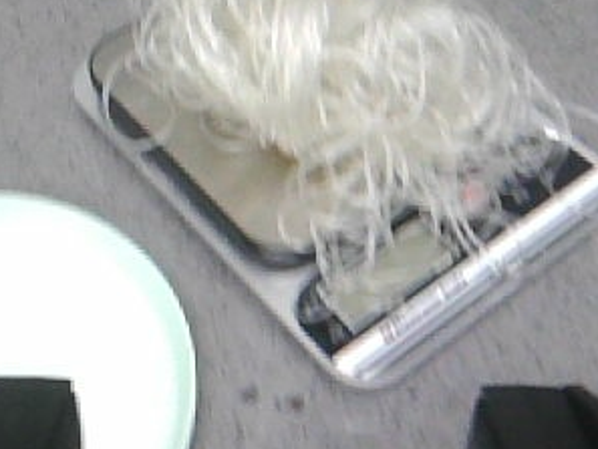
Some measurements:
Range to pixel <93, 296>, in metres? 0.385 meters
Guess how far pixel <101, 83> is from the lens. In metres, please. 0.411 meters
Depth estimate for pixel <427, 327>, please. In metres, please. 0.361 meters
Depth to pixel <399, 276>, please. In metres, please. 0.373 meters
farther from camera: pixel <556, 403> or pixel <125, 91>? pixel <125, 91>
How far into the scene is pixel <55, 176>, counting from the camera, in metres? 0.429 meters
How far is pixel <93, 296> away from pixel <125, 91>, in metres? 0.087 meters
